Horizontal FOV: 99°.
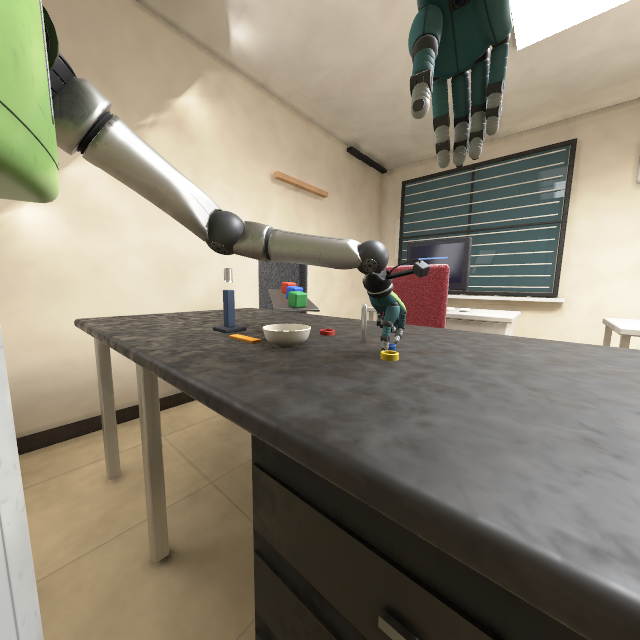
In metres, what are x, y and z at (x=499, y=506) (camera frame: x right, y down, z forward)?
(0.136, 0.141, 0.204)

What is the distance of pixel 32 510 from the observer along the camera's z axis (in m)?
1.123

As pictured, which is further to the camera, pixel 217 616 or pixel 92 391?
pixel 92 391

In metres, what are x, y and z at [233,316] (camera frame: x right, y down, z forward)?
(-0.303, -0.012, 0.947)

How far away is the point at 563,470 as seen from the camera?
246 mm

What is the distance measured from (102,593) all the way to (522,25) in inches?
138.90

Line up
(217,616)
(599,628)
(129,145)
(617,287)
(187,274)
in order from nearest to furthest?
(599,628) → (129,145) → (217,616) → (187,274) → (617,287)

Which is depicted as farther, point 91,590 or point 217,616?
point 91,590

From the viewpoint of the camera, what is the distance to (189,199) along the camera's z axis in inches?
20.56

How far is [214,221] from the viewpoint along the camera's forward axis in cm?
56.5

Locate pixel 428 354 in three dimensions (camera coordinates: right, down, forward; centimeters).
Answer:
(26.5, 8.4, 66.0)

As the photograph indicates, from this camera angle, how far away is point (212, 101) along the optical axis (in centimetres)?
211.1

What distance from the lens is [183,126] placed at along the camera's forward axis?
77.59 inches

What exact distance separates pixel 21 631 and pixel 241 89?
304.7 cm

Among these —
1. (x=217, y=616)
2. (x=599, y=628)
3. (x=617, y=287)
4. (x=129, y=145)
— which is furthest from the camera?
(x=617, y=287)

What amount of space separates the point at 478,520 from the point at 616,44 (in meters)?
3.432

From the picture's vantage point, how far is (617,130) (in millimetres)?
2593

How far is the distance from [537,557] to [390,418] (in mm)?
178

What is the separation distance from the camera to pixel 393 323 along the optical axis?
0.688 metres

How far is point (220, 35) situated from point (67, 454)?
2885 millimetres

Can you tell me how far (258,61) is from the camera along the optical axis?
2.147 metres

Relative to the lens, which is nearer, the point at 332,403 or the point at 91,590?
the point at 332,403

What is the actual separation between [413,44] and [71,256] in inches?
80.33
